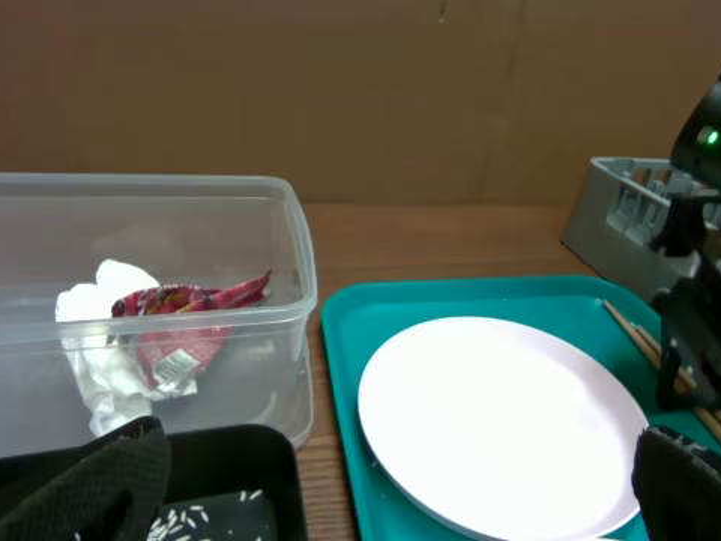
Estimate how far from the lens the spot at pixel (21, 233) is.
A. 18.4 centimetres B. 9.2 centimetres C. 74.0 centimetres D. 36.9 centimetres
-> D.
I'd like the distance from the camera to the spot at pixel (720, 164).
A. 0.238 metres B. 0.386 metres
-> A.
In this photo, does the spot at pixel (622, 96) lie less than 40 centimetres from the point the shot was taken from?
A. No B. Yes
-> A.
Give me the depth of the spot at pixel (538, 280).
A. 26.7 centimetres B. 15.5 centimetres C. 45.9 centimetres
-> C.
